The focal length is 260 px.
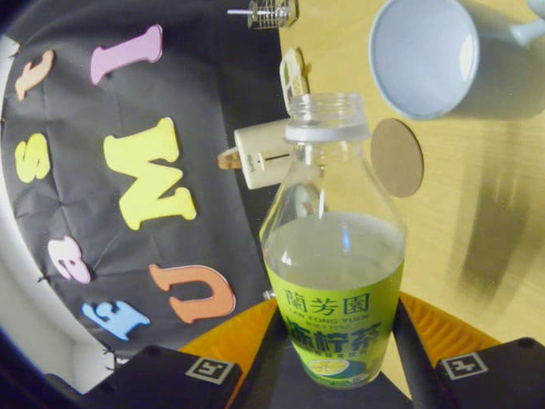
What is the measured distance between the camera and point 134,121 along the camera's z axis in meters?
0.690

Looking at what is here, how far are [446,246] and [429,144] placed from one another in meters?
0.128

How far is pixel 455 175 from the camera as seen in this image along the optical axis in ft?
0.635

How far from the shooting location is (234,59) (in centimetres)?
63.5

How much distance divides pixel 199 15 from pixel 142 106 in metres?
0.359

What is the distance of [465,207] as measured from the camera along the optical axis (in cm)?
18.8

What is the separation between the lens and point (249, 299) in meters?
0.962

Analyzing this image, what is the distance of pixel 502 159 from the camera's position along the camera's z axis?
0.131 metres

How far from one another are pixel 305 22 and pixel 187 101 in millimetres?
414

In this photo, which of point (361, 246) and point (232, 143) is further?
point (232, 143)

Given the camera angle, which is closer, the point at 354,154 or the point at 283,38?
the point at 354,154

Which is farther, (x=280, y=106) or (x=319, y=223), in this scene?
(x=280, y=106)

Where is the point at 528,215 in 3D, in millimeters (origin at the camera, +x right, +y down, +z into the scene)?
(173, 13, 114)

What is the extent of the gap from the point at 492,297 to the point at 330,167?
0.712ft

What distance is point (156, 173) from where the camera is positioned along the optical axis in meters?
0.762

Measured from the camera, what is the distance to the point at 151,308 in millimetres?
961

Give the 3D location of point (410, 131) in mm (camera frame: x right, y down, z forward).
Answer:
(149, -93, 247)

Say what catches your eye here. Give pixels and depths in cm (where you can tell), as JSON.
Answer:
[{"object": "clear bottle", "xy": [333, 250]}, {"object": "round brown coaster", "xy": [397, 158], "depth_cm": 28.7}, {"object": "pale blue cup", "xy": [447, 55]}, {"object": "small cream box", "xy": [262, 153], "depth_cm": 47.7}]
